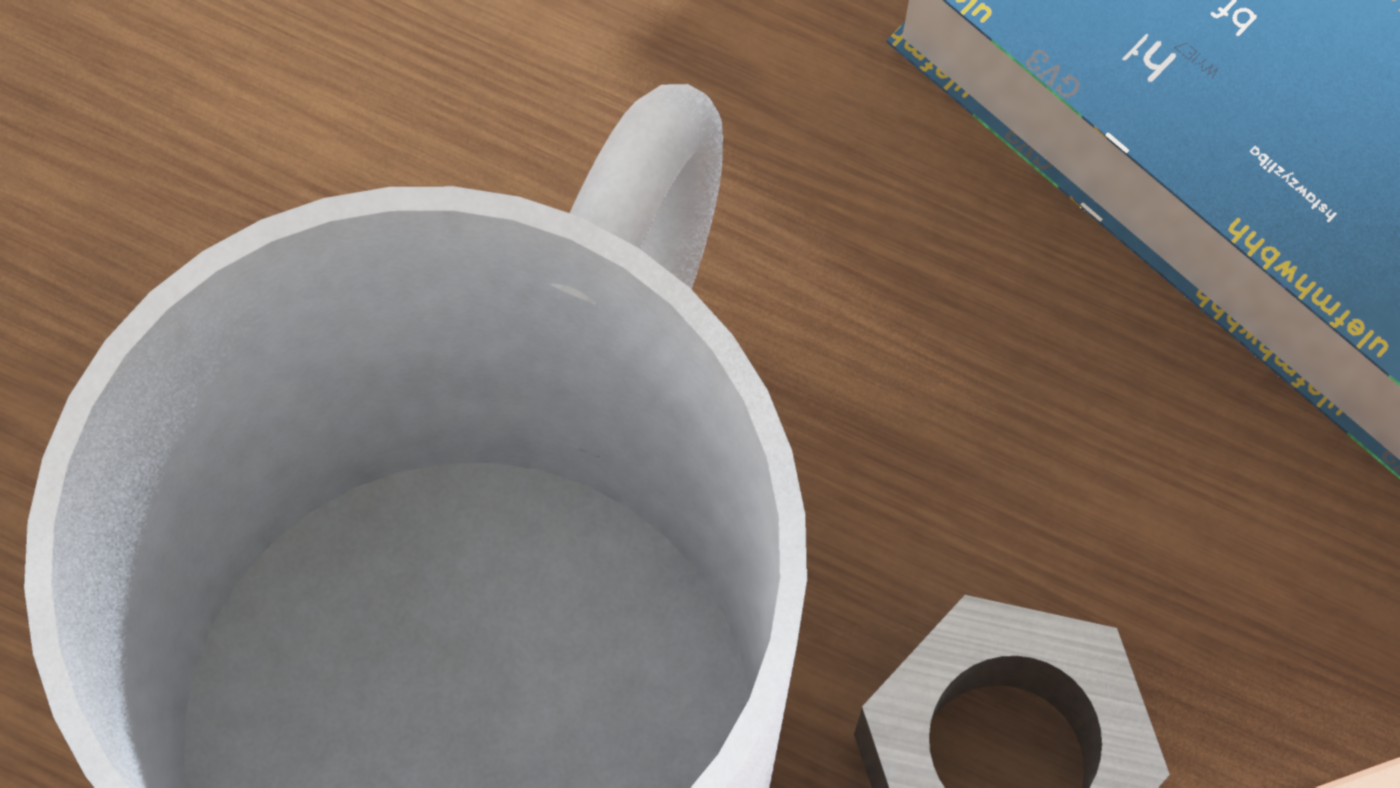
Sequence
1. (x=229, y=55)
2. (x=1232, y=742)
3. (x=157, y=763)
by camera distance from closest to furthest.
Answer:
(x=157, y=763) → (x=1232, y=742) → (x=229, y=55)

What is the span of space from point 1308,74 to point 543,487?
12.9 centimetres

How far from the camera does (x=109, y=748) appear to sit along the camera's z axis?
0.375 m

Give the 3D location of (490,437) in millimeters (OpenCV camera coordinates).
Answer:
(-31, 6, 469)

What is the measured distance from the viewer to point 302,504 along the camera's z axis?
0.474 metres

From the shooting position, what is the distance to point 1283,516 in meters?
0.486

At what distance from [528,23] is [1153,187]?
103 mm

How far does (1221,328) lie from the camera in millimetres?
495

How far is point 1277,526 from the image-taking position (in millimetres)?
485

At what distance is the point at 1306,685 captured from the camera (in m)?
0.478

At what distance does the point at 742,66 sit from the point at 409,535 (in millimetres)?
93

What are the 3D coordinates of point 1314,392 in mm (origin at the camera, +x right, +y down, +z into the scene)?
(94, 0, 491)

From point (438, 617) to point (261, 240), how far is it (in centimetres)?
11.1

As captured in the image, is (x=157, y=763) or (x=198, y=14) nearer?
(x=157, y=763)

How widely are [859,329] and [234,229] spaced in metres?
0.098

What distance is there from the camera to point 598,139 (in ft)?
1.648

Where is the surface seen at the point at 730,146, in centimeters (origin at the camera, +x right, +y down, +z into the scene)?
(0.5, -3.9, 50.2)

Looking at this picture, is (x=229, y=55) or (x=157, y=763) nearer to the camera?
(x=157, y=763)

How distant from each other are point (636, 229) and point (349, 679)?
0.353 ft

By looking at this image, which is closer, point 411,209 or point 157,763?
point 411,209

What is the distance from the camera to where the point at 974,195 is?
1.642ft

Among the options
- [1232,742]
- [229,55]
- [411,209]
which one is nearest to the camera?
[411,209]

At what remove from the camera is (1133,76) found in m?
0.474
